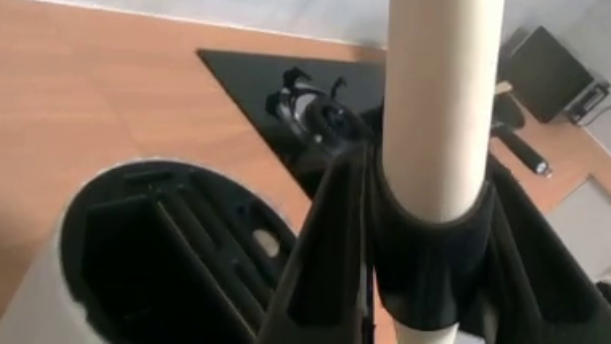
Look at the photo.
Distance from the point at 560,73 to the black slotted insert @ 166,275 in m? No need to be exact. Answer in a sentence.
That's roughly 1.60 m.
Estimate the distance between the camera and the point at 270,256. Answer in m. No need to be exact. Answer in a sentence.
Its depth is about 0.31 m.
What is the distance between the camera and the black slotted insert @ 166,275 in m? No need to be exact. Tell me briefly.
0.27 m from the camera.
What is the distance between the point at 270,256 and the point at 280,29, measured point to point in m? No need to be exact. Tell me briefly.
About 0.80 m apart.
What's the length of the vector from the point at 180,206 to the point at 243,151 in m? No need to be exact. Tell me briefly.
About 0.45 m apart.
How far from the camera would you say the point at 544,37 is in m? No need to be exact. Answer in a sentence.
Its depth is about 1.60 m.
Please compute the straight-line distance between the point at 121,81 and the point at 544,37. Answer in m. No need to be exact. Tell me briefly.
About 1.38 m.
